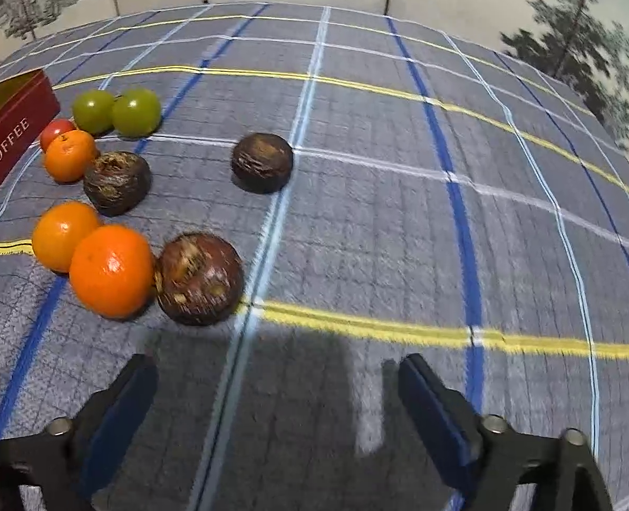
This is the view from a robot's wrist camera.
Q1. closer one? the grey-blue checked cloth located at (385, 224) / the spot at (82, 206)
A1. The spot at (82, 206)

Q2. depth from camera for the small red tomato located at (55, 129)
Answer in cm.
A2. 16 cm

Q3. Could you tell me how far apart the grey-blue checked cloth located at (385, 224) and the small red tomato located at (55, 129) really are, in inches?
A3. 9 in

